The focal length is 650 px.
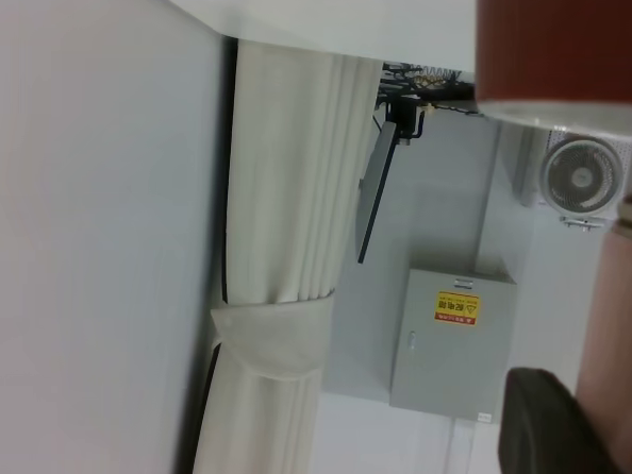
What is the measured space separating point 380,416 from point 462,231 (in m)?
0.89

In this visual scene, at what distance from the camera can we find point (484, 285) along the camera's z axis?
2.64 meters

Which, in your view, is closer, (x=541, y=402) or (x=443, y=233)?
(x=541, y=402)

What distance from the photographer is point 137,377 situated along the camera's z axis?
24.80 inches

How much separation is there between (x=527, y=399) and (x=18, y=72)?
362 millimetres

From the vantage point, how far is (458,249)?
2.68 meters

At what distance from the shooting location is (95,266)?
0.51 meters

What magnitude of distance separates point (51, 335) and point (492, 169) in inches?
93.18

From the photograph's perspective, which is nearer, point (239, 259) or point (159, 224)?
point (159, 224)

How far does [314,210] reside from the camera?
2.656ft

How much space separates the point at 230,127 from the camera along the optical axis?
2.624 feet

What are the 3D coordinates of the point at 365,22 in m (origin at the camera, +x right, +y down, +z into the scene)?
(0.039, -0.169, 0.513)

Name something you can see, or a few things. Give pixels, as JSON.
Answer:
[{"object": "cup", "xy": [568, 43]}]

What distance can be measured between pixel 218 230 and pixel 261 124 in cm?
15.0

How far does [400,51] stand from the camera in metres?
0.61

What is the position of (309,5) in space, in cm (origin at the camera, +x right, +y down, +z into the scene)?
(-0.5, -17.3, 48.6)

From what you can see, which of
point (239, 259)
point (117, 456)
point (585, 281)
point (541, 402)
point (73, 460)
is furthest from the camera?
point (585, 281)

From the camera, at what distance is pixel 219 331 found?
32.36 inches
